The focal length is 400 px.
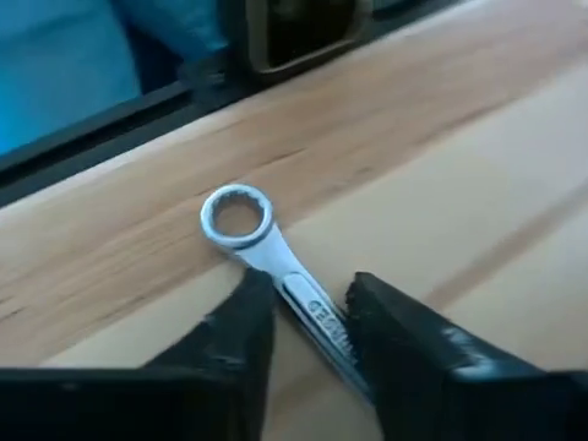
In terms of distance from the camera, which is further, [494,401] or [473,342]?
[473,342]

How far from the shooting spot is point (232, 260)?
10.6cm

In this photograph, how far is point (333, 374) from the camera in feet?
0.318

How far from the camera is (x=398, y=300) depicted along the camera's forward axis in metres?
0.085

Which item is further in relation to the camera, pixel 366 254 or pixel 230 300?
pixel 366 254

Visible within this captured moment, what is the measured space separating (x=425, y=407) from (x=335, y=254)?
0.049 meters

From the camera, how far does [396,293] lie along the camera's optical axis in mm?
89

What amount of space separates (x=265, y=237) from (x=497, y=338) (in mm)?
65

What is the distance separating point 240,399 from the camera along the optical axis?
0.063 meters

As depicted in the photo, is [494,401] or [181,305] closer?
[494,401]

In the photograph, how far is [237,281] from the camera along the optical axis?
0.104 m

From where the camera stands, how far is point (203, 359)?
0.061 metres

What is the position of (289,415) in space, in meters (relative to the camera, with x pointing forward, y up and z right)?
(0.094, -0.047, -0.001)

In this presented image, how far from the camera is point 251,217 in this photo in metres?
0.110

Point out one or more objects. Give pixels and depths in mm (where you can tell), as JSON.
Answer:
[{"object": "table", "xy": [517, 172]}, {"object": "wrench", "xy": [284, 265], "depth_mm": 103}]

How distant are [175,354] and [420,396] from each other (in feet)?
0.133

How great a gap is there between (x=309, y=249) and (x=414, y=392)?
48 mm

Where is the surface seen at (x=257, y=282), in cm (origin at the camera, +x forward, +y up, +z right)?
(9.4, -1.5, -0.9)
